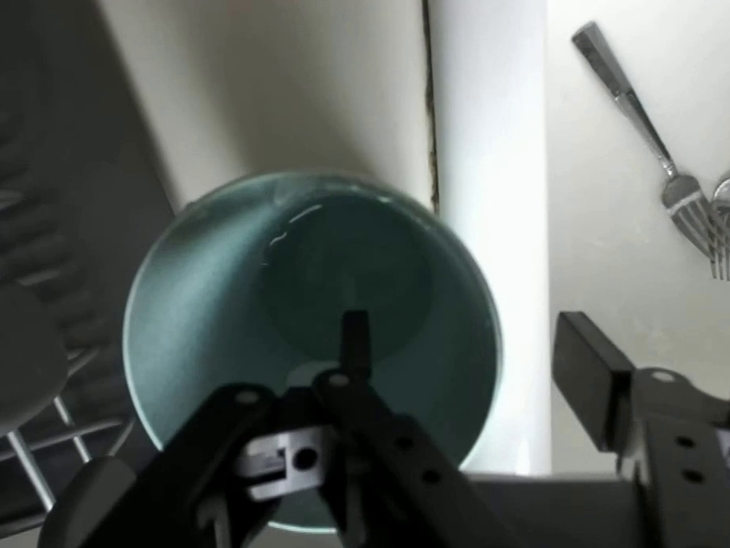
Of the two, the surface at column 689, row 411 and the surface at column 363, row 81, the one nearest the camera is the surface at column 689, row 411.
The surface at column 27, row 405 and the surface at column 689, row 411 sit about one hundred sixty-one millimetres from each other.
In the comparison between the surface at column 423, row 459 and the surface at column 601, row 242, the closer to the camera is the surface at column 423, row 459.
In camera coordinates, the surface at column 704, row 148 has a depth of four hundred fourteen millimetres.
In the comparison between the surface at column 367, row 72 and the surface at column 27, row 405, the closer to the camera is the surface at column 27, row 405.
